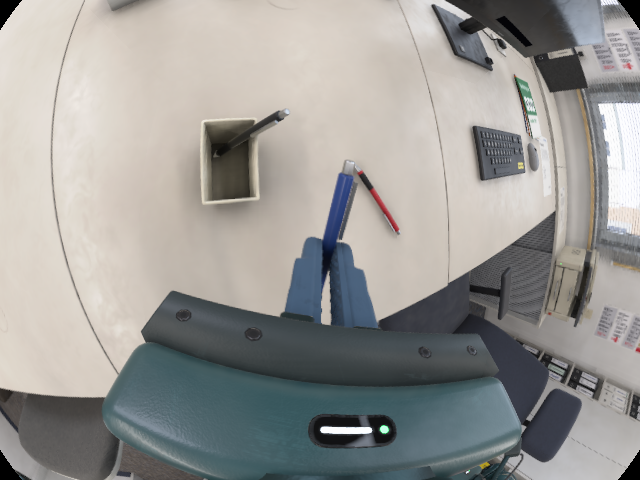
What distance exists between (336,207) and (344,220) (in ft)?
0.036

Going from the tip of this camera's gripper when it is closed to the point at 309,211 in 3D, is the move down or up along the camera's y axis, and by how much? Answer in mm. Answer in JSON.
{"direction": "up", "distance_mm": 47}

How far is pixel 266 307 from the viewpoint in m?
0.311

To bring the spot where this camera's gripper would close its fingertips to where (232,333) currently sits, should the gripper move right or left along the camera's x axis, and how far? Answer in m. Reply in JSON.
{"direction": "left", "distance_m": 0.027}

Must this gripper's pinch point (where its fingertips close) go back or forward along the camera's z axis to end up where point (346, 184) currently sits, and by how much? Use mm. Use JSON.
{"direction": "back", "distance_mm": 32}

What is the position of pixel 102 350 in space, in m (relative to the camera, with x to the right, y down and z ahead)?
(-0.345, 0.175, 0.218)

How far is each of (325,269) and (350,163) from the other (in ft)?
0.228

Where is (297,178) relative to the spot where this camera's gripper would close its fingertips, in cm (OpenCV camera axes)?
(-3.4, -9.1, 14.7)

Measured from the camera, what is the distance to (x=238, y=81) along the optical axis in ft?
0.807

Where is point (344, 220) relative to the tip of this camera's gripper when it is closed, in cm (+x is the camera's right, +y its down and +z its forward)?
(1.1, -2.0, -1.8)

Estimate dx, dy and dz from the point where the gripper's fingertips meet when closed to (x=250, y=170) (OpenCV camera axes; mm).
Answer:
(-84, -89, 99)

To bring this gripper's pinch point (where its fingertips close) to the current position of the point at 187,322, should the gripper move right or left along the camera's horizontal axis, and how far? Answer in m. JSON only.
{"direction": "left", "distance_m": 0.039}

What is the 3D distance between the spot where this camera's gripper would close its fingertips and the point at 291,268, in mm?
172

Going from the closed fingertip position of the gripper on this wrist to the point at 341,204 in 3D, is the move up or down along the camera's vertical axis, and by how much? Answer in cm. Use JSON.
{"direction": "up", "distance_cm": 2.8}

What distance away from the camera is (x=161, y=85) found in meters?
0.207

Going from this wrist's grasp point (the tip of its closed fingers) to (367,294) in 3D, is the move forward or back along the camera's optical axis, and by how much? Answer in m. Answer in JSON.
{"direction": "back", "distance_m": 0.049}

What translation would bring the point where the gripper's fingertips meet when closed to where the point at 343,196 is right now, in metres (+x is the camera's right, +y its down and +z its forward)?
(0.009, -0.032, -0.029)

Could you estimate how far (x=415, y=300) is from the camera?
0.420 metres

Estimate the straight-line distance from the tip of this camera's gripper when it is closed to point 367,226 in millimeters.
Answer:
212
